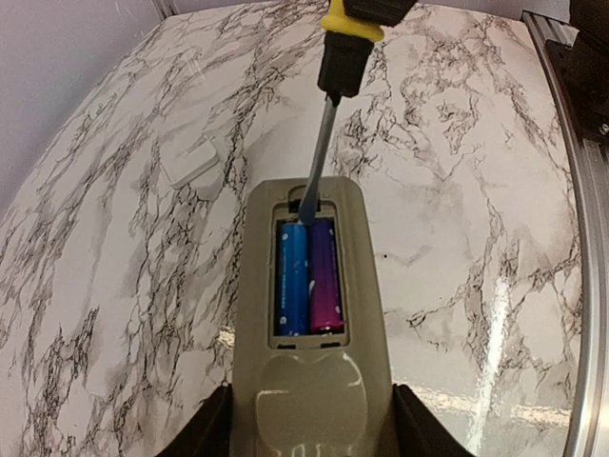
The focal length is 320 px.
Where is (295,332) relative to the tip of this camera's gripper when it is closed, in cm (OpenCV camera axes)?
(-0.6, -2.4, 0.1)

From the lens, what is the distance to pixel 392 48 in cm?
34.2

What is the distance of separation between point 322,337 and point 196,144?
0.281m

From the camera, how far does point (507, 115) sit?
0.872 ft

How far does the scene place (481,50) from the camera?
12.68 inches

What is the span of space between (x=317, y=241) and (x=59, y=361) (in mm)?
286

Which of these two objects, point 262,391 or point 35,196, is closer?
point 262,391

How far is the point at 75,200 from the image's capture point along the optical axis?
315 mm

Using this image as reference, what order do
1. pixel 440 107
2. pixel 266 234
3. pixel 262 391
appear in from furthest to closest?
1. pixel 440 107
2. pixel 266 234
3. pixel 262 391

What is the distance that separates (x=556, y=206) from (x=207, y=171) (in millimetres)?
313

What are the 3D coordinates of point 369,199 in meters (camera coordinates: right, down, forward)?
(0.046, -0.028, 0.246)

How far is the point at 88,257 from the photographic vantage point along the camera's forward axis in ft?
0.885

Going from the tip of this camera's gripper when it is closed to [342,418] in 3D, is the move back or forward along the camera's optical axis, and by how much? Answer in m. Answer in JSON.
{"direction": "back", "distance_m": 0.017}

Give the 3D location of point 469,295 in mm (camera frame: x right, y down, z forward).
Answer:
(108, 41, 198)

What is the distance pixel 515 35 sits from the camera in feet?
1.103

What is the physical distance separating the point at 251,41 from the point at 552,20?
50.8 cm

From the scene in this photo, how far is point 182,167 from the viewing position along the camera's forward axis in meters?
0.298

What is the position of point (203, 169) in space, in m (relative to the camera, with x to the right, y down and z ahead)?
(-0.102, -0.062, 0.291)

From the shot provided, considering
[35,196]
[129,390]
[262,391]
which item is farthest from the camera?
[35,196]

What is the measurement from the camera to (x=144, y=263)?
254mm

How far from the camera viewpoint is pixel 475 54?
31.9 cm

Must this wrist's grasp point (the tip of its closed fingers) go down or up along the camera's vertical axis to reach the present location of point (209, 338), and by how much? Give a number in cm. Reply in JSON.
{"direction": "down", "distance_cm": 2.0}

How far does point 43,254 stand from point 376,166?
376mm

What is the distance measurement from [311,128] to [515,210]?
19.5cm

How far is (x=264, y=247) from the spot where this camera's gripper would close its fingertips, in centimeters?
5.5

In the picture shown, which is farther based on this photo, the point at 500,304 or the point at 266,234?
the point at 500,304

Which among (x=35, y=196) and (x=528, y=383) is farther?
(x=35, y=196)
